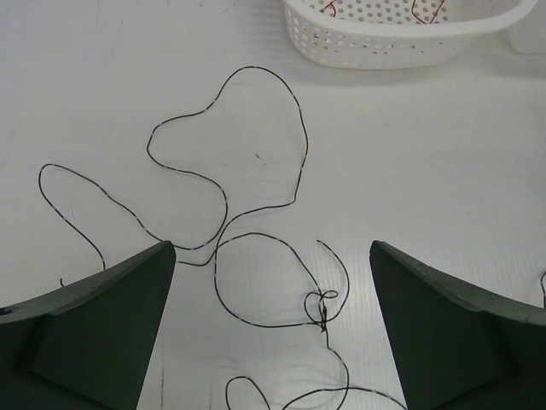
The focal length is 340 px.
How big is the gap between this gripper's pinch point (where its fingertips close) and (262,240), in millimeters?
169

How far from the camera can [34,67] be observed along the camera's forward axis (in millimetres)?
363

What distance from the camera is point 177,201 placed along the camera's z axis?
32.8cm

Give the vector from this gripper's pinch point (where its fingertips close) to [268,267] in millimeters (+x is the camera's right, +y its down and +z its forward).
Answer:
(8, 33, 164)

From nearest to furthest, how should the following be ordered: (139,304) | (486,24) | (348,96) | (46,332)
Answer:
(46,332), (139,304), (486,24), (348,96)

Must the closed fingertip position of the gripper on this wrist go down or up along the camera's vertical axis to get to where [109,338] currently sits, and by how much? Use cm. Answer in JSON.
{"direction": "down", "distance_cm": 1.8}

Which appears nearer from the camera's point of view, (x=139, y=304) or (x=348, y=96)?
(x=139, y=304)

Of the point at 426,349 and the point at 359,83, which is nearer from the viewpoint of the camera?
the point at 426,349

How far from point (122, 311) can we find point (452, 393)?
9.3 cm

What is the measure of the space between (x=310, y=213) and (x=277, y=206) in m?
0.03

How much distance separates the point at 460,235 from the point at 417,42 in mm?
183

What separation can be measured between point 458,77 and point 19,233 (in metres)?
0.48

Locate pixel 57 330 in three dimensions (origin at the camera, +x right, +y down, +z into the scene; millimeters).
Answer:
(-44, 25, 73)

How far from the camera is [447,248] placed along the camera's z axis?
314 millimetres

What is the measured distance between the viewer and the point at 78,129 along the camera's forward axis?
34.6 cm

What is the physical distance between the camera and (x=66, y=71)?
0.36 m

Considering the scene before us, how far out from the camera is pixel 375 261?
5.61 inches

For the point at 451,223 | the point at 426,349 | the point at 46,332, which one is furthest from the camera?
the point at 451,223

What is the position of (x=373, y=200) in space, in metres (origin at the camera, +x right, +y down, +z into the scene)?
(0.110, -0.014, 0.325)

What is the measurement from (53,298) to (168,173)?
0.26m

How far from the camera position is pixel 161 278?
13.5cm

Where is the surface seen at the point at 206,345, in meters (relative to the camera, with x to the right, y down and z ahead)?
(-0.049, 0.117, 0.299)

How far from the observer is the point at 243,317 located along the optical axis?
11.97 inches

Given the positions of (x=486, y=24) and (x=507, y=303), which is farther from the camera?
(x=486, y=24)

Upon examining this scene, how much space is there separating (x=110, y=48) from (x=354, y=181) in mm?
301

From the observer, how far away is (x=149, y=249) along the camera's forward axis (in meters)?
0.13

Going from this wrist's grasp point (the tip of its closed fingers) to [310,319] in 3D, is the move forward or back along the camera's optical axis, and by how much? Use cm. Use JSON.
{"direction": "forward", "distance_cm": 15.4}
